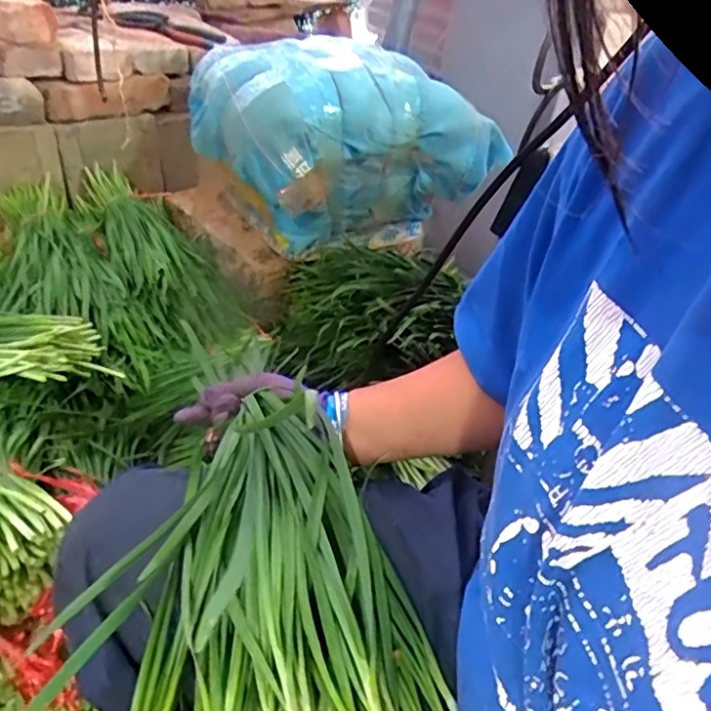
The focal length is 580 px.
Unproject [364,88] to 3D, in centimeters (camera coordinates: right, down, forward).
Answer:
(1.5, -42.9, 92.7)

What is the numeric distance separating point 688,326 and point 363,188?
87.8 centimetres

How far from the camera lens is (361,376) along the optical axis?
2.931 feet

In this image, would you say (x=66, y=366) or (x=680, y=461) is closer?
(x=680, y=461)

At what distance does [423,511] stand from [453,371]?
11.5 centimetres

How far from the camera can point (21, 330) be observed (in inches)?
29.47

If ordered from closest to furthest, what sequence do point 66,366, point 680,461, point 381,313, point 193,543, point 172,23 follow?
point 680,461, point 193,543, point 66,366, point 381,313, point 172,23

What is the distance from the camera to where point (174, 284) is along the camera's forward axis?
91.0 centimetres

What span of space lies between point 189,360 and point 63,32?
738 millimetres

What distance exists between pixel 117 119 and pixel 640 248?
45.13 inches

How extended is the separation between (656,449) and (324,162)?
2.634 feet

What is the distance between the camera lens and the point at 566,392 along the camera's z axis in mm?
249

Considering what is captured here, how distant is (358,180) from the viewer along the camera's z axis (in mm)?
1001

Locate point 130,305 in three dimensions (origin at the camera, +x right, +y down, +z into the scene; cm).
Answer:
(-34.7, -7.7, 88.9)

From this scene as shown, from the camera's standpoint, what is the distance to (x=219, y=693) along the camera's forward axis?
319 millimetres

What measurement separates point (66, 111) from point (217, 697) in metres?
1.073

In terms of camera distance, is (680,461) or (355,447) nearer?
(680,461)

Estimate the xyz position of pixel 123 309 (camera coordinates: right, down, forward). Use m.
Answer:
(-0.353, -0.071, 0.877)

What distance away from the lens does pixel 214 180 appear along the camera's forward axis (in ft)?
3.447

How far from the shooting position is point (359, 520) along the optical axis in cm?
36.8

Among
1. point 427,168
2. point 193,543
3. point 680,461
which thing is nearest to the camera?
point 680,461

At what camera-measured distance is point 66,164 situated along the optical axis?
3.466 feet

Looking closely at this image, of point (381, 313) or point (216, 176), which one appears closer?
point (381, 313)
